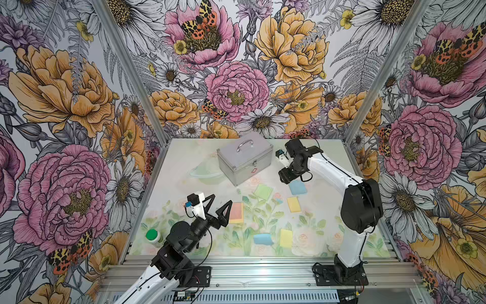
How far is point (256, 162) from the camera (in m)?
0.973
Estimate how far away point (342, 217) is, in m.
0.557
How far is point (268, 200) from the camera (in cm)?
97.6
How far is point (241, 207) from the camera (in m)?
0.937
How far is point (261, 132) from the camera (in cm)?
124.7
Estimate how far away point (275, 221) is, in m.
0.904
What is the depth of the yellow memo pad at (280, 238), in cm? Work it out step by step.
Endpoints: (279, 248), (280, 229)
Physical span ≈ 8.0 cm
Span in the image = √((280 − 279)² + (248 − 229)²) = 19 px
Focal length ≈ 190 px
Depth = focal length × physical span / span in the image = 190 × 8.0 / 19 = 80.0 cm
